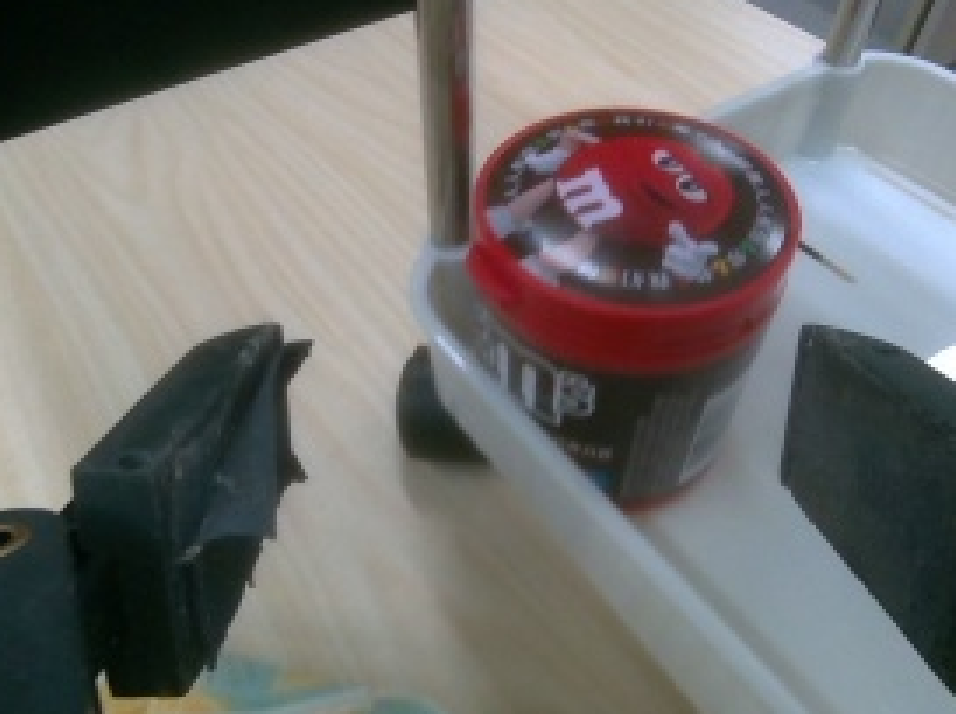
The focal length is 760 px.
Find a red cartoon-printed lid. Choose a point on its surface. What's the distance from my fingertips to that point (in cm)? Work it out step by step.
Where the fingertips would meet: pixel (528, 362), depth ≈ 11.2 cm
Red cartoon-printed lid: pixel (635, 208), depth ≈ 14.4 cm
Forward = object depth - fingertip depth = 14.4 - 11.2 = 3.2 cm
Right of the fingertips ≈ 2.3 cm
Down from the fingertips ≈ -2.7 cm
Straight-line distance = √(forward² + right² + down²) = √(3.2² + 2.3² + (-2.7)²) = 4.8 cm
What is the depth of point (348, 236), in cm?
31.0
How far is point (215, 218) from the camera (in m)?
0.320
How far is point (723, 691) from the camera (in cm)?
13.6
